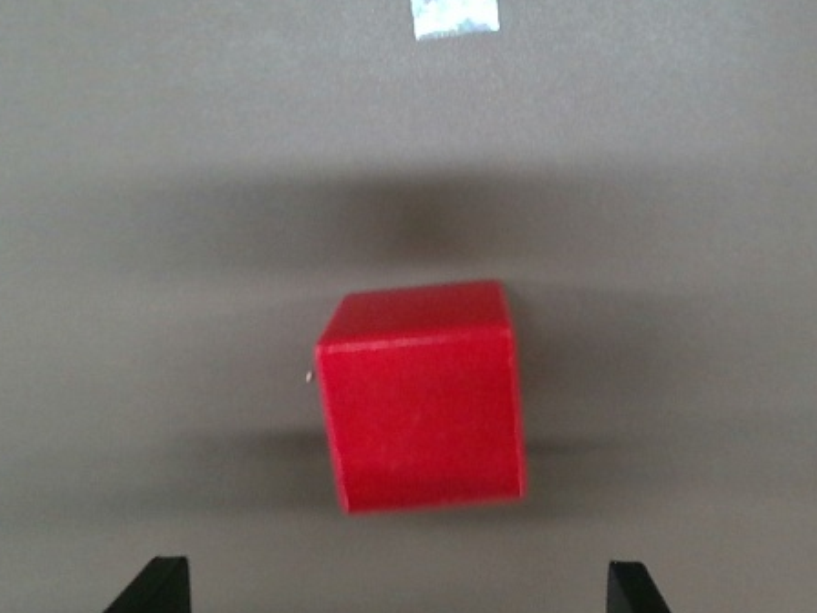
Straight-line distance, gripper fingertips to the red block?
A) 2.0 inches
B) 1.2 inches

A

